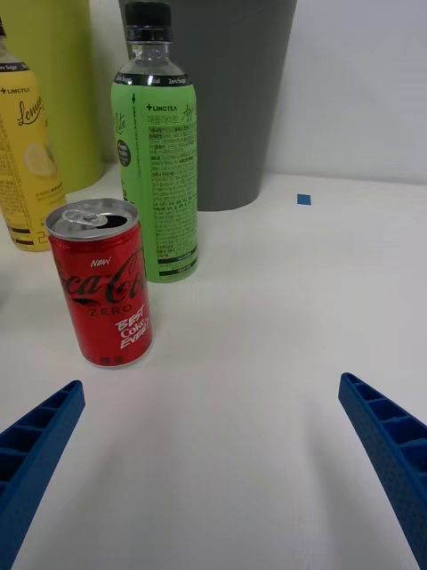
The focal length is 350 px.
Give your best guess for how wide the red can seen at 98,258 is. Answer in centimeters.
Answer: Approximately 5 cm.
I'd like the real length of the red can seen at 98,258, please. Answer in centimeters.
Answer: I'd say 11 cm.
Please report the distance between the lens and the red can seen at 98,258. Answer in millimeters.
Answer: It's roughly 188 mm from the lens.
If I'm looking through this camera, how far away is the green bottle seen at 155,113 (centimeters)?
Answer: Looks like 24 cm.
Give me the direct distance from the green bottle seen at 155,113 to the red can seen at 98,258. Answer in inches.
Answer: I'd say 5 in.
